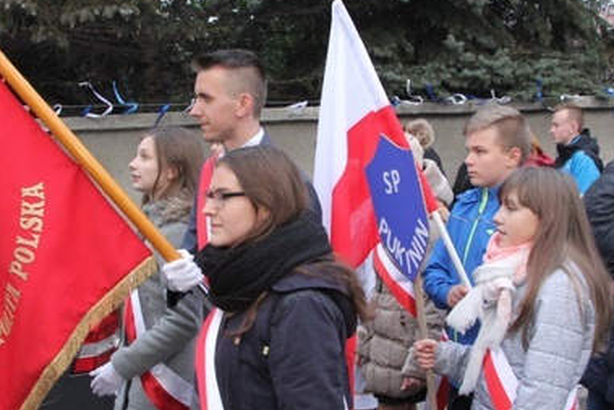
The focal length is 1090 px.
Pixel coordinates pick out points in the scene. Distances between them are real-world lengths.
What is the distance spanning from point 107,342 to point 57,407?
47 centimetres

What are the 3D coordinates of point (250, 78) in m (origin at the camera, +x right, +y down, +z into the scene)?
(-0.21, -0.46, 3.96)

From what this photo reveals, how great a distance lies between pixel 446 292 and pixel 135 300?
4.22 ft

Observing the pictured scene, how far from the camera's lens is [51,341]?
3203mm

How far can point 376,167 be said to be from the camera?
389 cm

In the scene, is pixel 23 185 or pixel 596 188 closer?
pixel 23 185

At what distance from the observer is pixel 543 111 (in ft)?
41.1

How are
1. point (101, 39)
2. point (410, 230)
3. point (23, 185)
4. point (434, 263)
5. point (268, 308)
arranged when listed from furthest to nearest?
point (101, 39) > point (434, 263) > point (410, 230) > point (23, 185) > point (268, 308)

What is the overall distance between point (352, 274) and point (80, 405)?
3.06 m

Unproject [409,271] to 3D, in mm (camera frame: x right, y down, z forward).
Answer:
(354, 231, 3808)

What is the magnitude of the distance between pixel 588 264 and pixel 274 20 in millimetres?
8999

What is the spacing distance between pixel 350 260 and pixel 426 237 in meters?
0.32

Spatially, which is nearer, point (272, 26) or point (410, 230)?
point (410, 230)

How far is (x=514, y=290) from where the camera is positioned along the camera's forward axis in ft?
11.3

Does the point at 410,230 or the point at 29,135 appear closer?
the point at 29,135

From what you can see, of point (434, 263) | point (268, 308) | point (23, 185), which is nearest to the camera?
point (268, 308)

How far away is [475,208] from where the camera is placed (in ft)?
14.7

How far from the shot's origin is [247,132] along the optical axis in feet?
13.1

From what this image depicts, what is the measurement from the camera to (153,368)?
3.87m

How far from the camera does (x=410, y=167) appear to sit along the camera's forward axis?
3860 mm

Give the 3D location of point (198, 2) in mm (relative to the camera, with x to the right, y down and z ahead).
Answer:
(-1150, -2141, 11489)

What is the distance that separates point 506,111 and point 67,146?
5.97ft

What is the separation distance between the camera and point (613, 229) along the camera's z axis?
465 centimetres
